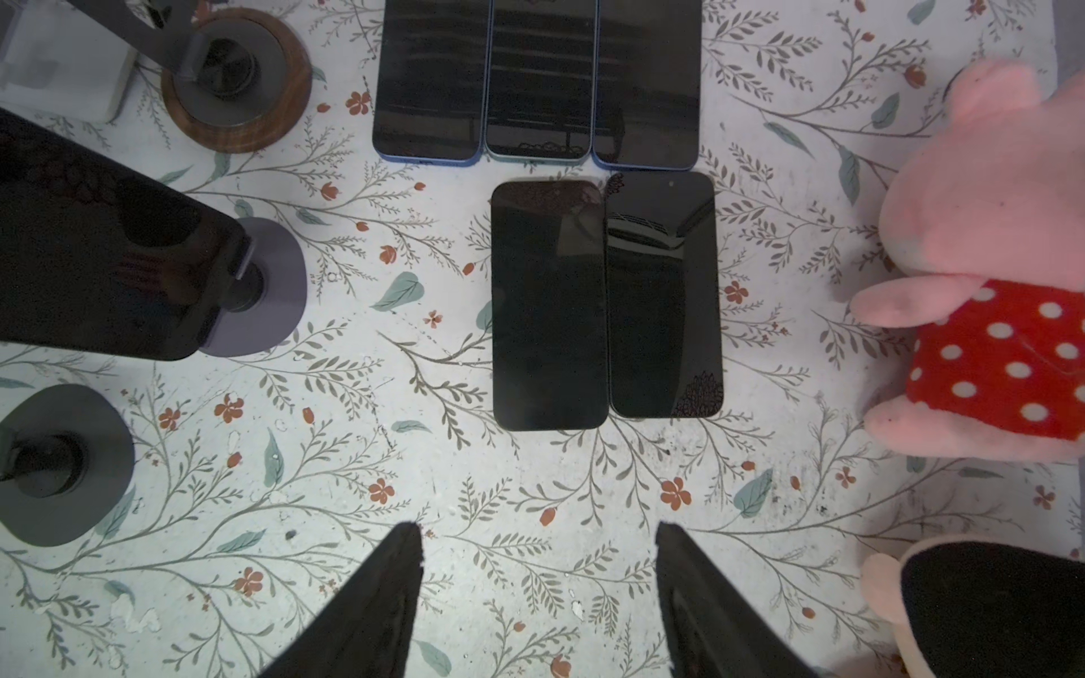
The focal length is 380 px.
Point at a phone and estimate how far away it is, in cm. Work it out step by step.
Position in the image: (548, 215)
Edges: (546, 181), (550, 429)
Apparent span = √((550 − 546)² + (429 − 181)²) = 248 px
True span ≈ 14.7 cm
Distance = focal length × true span / apparent span = 380 × 14.7 / 248 = 22.5 cm
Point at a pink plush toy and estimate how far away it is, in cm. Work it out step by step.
Position in the image: (981, 229)
Edges: (968, 68), (968, 456)
Apparent span = 456 − 68 = 388 px
True span ≈ 19.3 cm
Distance = focal length × true span / apparent span = 380 × 19.3 / 388 = 18.9 cm
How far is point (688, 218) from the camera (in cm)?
24.5
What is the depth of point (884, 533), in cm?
23.5
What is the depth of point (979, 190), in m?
0.190
